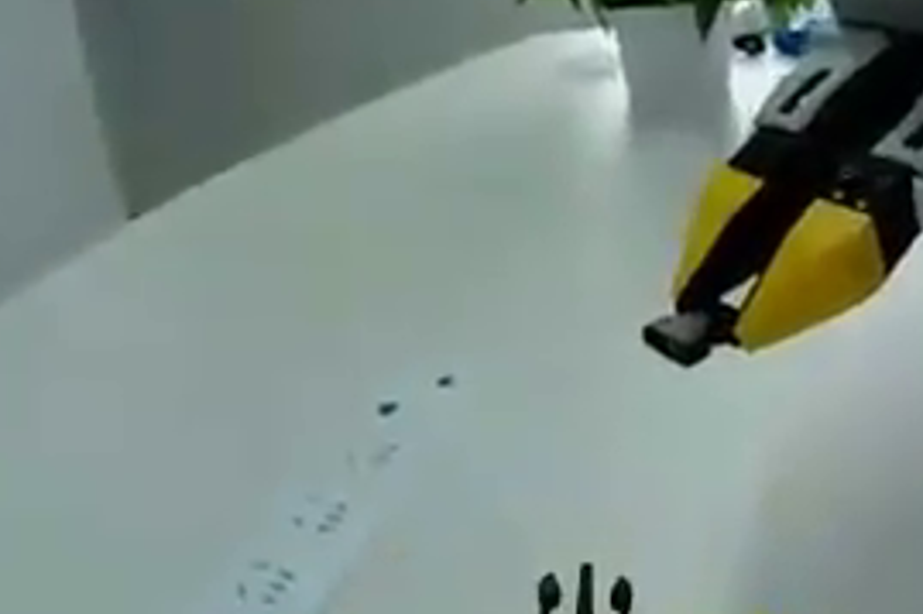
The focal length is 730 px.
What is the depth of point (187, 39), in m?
2.617
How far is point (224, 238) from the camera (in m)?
0.637
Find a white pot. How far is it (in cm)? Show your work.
Position in the image: (677, 70)
Opposite edges: (622, 68), (729, 68)
Apparent size = 729 - 622 = 107 px
Real size ≈ 12.8 cm
Distance from the camera = focal length * real size / apparent size = 730 * 12.8 / 107 = 87.3 cm
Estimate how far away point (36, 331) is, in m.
0.515
